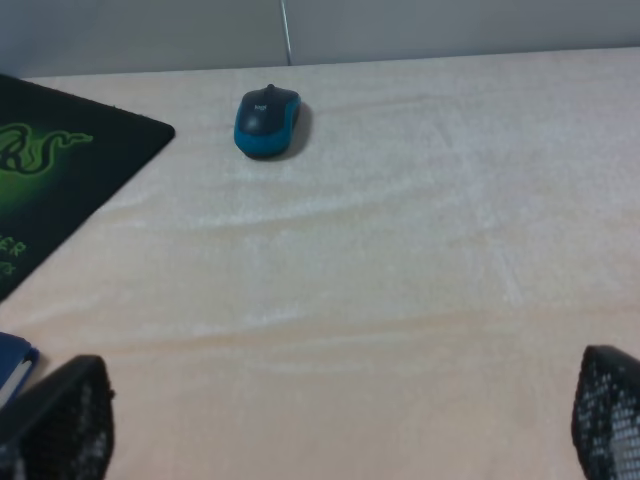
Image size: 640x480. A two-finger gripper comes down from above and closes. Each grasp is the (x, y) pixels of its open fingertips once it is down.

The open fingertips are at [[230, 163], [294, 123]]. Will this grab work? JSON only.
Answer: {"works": false, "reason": "finger_hits_object"}

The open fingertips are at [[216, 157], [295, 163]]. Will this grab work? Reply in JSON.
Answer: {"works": false, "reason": "slips"}

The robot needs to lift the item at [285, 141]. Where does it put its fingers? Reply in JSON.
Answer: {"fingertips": [[232, 125], [306, 128]]}

